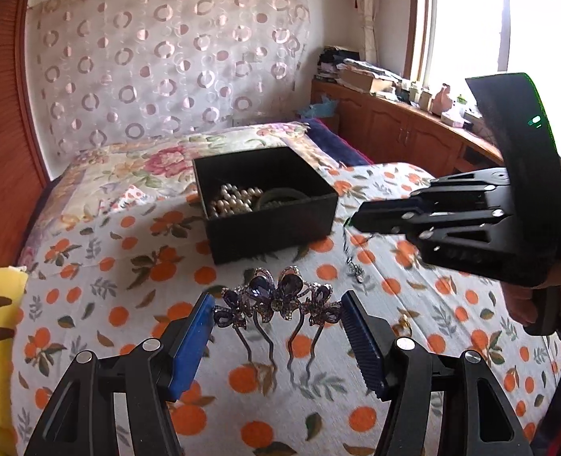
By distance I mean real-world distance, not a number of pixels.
* **line length the spot at (276, 275) to the spot at (403, 290):** 12.5 cm
* **less depth (the spot at (403, 290) vs the spot at (269, 135)):** the spot at (403, 290)
* **less depth (the spot at (321, 357) vs the spot at (227, 391)):** the spot at (227, 391)
* **the spot at (352, 416) depth estimate:** 12.9 cm
* **dist the spot at (321, 357) to the spot at (269, 135):** 122.2 cm
* **the spot at (450, 88) depth (from camera):** 111.5 cm
* **viewer distance to the spot at (276, 275):** 22.3 cm
